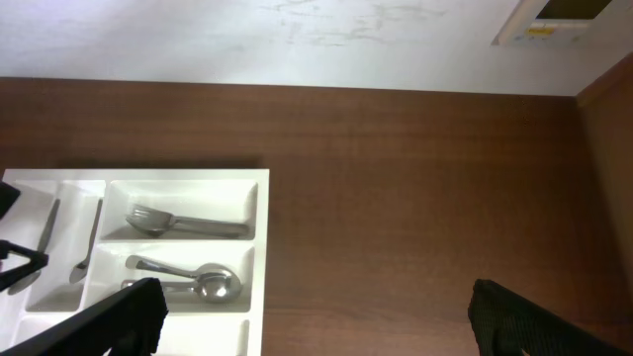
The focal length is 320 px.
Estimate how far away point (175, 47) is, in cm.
56.1
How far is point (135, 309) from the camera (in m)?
0.081
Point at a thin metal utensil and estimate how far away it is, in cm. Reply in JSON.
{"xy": [80, 270], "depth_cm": 51.2}
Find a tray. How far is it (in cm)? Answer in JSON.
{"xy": [214, 194], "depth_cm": 54.7}
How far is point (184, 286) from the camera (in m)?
0.500
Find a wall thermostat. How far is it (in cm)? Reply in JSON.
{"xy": [546, 23], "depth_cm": 46.6}
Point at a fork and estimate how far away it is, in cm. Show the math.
Position in the image: (150, 221)
Edge pixels: (126, 216), (236, 237)
Apparent span = √((236 − 126)² + (237 − 216)²) = 112 px
Real span ≈ 18.9 cm
Distance = focal length × real span ÷ apparent span = 320 × 18.9 ÷ 112 = 54.0 cm
